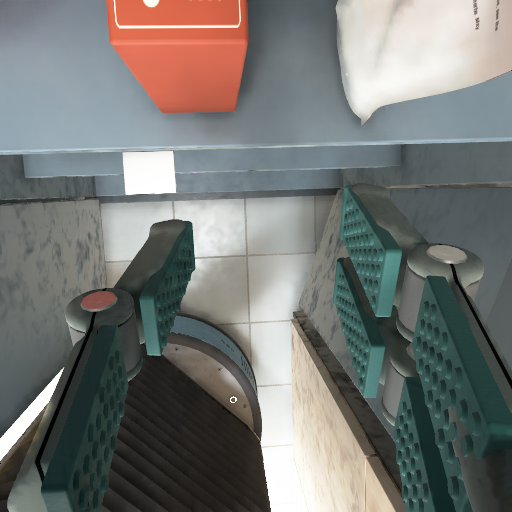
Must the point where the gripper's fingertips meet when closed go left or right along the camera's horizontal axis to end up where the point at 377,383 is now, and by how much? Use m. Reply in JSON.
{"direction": "right", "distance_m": 0.029}

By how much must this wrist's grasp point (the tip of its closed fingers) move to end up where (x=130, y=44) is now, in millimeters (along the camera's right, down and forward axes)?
(-52, -88, 37)

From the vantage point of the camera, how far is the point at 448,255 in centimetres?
8.8

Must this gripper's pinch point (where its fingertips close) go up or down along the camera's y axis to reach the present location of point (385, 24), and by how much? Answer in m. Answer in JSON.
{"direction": "up", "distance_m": 0.128}

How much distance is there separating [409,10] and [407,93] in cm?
4.5

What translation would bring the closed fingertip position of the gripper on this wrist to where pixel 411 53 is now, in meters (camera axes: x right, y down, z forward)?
(0.075, -0.106, 0.084)

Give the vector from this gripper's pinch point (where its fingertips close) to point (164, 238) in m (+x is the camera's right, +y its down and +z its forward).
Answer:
(-0.030, -0.010, -0.003)

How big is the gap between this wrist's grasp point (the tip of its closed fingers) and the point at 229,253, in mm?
1089

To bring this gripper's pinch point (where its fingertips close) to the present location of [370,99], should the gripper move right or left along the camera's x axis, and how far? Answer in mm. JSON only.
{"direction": "right", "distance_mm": 74}

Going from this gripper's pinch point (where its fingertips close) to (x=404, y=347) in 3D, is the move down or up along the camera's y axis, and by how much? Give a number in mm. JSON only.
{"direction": "down", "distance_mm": 18}

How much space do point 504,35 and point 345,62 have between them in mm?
137

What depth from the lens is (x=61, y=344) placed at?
0.827m

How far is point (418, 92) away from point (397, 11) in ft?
0.135

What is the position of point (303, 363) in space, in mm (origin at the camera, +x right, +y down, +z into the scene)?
(113, 256, 1015)

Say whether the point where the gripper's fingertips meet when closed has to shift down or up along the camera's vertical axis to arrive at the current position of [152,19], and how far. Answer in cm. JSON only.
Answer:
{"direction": "up", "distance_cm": 9.7}

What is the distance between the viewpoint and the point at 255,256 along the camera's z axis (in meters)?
1.224

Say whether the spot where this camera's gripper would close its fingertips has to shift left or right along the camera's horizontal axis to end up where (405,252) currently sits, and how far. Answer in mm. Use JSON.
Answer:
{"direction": "right", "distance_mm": 32}

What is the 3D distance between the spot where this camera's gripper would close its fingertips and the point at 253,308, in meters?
1.126

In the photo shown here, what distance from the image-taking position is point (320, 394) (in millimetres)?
841

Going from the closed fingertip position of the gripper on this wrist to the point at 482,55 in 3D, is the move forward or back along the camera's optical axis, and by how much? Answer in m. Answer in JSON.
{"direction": "forward", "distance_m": 0.043}
